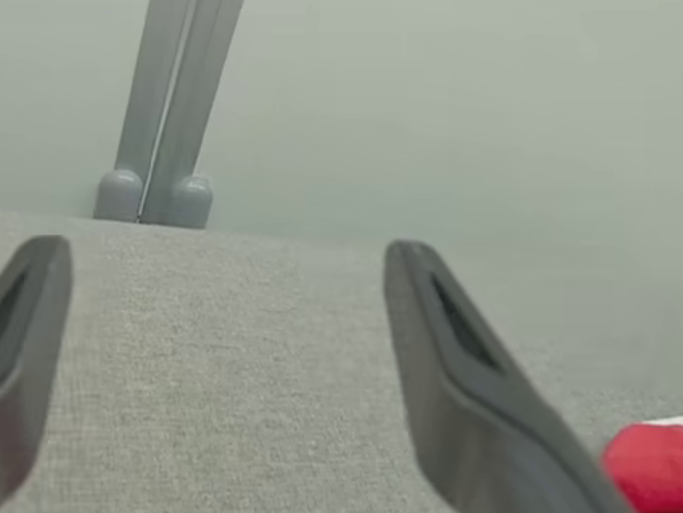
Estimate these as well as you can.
Q: How much distance separates the camera from the spot at (577,161)?
A: 33.7 inches
Q: The spot at (294,272) is it farther from camera than the spot at (299,166)? (Y/N)
A: N
Q: Need to know if the spot at (645,242) is further from the camera than the spot at (370,291). (Y/N)
A: Y
Q: Does the spot at (675,237) or the spot at (367,328) sit farther from the camera?
A: The spot at (675,237)
Q: For the log: distance between the spot at (645,242) and the spot at (367,328)?
A: 26.1 inches
